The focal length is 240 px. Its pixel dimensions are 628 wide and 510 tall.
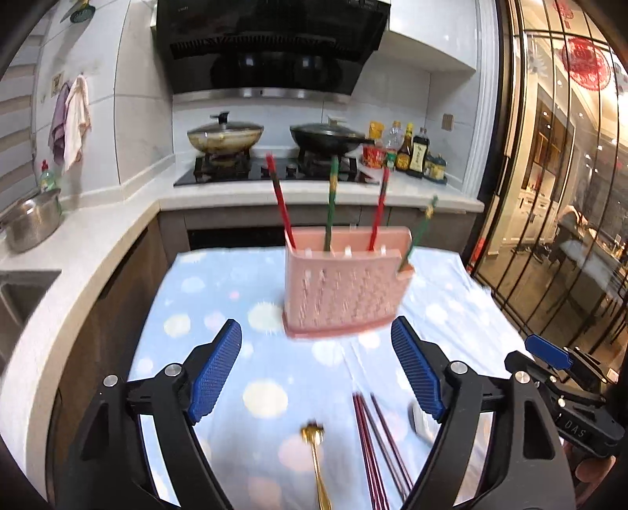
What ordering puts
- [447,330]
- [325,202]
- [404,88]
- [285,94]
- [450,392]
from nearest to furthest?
[450,392] → [447,330] → [325,202] → [285,94] → [404,88]

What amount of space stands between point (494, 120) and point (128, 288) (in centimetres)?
149.0

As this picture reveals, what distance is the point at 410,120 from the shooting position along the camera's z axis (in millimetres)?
1215

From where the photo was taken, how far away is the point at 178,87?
800 millimetres

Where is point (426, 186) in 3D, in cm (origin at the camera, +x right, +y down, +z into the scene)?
(51.7, -31.6, 100.1)

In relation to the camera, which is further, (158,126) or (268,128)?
(268,128)

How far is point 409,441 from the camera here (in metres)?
0.21

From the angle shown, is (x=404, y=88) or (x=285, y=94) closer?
(x=285, y=94)

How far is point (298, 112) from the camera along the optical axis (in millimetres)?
1086

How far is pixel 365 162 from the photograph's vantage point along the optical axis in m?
1.17

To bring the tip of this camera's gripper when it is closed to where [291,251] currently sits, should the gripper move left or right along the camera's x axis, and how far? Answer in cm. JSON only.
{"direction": "left", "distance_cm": 2.5}

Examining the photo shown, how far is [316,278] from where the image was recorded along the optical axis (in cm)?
28.3

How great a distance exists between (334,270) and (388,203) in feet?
2.01

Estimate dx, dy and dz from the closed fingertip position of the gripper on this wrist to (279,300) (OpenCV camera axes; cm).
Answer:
(-5.9, 4.2, 26.9)

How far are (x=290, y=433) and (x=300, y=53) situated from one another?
1225mm

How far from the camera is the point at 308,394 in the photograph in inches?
10.35

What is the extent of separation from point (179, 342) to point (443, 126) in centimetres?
148.5

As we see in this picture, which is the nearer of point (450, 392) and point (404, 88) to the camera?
point (450, 392)

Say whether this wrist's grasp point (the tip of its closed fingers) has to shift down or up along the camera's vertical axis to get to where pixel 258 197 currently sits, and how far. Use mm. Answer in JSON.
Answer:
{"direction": "up", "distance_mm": 208}

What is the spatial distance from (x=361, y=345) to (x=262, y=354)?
5.68 inches

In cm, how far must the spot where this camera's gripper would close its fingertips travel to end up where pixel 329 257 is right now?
14.0

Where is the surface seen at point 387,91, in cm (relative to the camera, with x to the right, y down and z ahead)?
(41.5, -92.7, 109.8)

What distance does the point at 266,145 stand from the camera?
3.768 feet

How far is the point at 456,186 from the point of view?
3.507ft

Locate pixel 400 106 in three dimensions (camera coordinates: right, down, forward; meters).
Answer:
(0.507, -0.870, 1.159)

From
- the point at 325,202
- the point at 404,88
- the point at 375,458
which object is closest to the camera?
the point at 375,458

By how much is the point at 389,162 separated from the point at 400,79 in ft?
1.82
